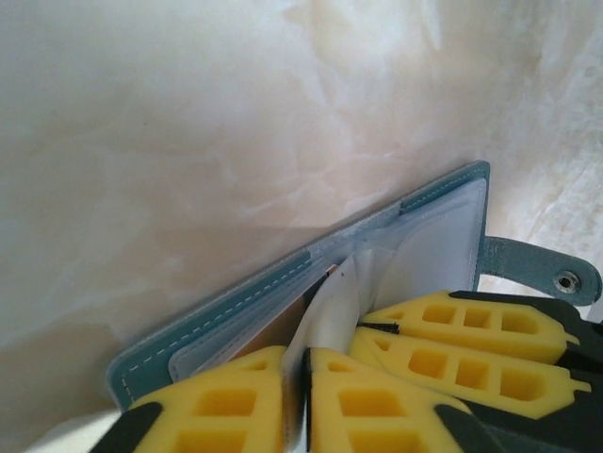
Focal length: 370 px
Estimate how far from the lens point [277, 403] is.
64 millimetres

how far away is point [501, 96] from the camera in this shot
158 millimetres

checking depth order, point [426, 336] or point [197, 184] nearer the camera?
point [197, 184]

